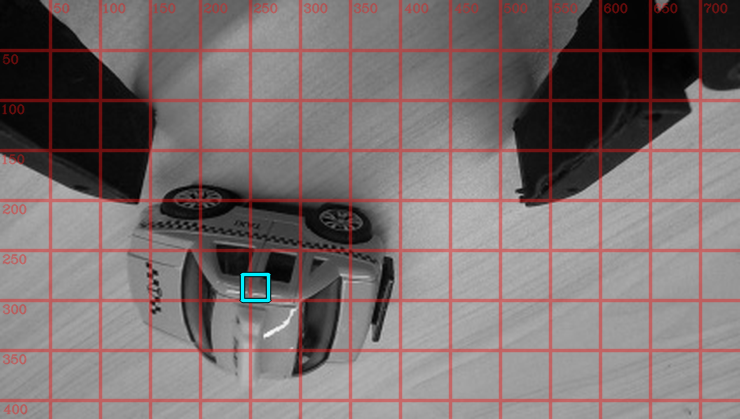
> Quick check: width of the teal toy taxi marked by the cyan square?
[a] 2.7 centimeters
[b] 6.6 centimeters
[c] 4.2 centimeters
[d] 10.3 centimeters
[c] 4.2 centimeters
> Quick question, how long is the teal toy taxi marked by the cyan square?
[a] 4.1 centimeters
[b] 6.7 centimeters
[b] 6.7 centimeters
